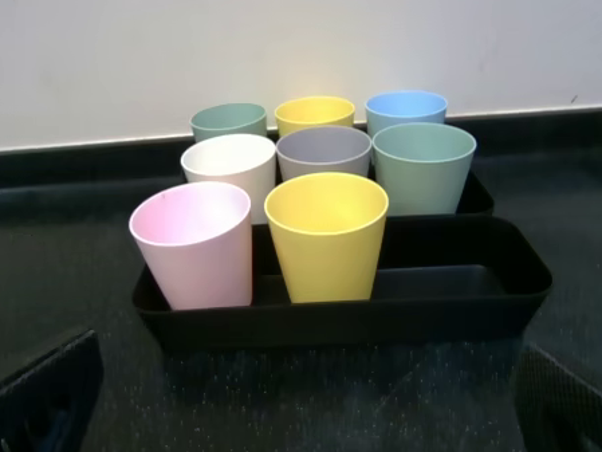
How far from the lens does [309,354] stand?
284mm

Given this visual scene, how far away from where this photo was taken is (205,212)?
293mm

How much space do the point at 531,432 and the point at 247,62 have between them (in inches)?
16.87

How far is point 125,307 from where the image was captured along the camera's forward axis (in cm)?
33.2

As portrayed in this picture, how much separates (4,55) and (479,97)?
0.498 meters

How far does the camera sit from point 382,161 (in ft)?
1.091

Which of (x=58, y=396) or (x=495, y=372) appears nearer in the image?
(x=58, y=396)

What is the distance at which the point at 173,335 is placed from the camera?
0.908ft

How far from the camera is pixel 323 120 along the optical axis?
1.423ft

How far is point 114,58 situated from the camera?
441mm

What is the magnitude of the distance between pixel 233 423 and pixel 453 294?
0.178 metres

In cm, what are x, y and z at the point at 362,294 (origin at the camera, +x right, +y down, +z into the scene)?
(4.0, 4.5, 28.8)

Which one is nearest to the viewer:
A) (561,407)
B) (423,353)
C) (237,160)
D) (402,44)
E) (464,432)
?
(561,407)

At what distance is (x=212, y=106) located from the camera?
0.428 meters

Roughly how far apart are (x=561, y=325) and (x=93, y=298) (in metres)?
0.343

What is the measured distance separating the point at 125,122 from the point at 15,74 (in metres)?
0.120

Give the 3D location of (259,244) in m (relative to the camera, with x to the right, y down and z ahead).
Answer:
(-0.032, 0.014, 0.335)

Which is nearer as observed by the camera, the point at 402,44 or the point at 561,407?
the point at 561,407

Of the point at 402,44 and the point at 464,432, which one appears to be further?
the point at 402,44

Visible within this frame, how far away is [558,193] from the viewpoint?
0.420m

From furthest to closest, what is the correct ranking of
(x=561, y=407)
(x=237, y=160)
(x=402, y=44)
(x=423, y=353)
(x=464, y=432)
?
(x=402, y=44) > (x=237, y=160) > (x=423, y=353) > (x=464, y=432) > (x=561, y=407)

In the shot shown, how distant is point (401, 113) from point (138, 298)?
295 millimetres

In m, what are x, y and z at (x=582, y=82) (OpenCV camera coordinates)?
(0.293, -0.150, 0.462)
